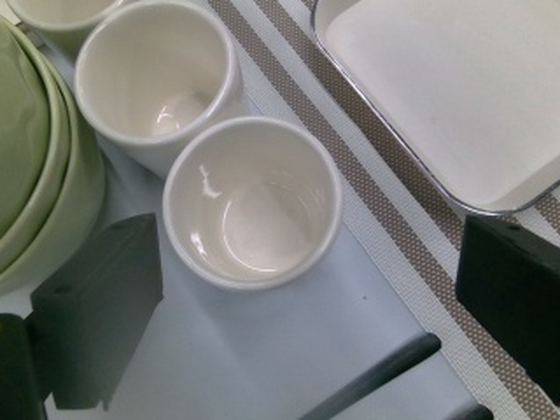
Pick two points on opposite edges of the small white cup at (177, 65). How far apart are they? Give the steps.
True size ≈ 6.2 cm
Opposite edges: (94, 129), (225, 29)
Apparent size = √((225 − 94)² + (129 − 29)²) = 165 px
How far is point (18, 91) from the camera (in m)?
0.118
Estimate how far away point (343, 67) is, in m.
0.211
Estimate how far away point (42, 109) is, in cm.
13.3
